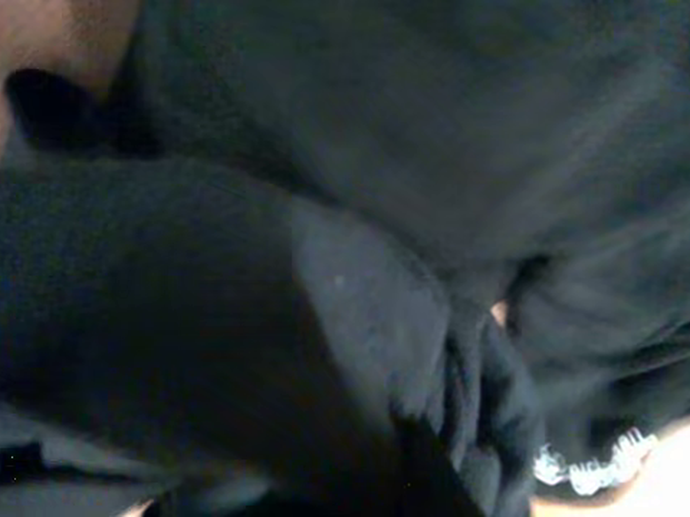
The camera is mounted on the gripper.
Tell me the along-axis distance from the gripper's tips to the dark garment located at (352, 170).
Close to 8.6 centimeters.

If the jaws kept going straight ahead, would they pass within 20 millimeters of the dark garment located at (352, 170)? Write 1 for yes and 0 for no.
0

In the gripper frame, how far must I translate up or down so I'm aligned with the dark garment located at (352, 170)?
Move the gripper 3.2 centimeters up.

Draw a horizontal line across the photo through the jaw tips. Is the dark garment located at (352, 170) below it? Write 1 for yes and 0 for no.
0.

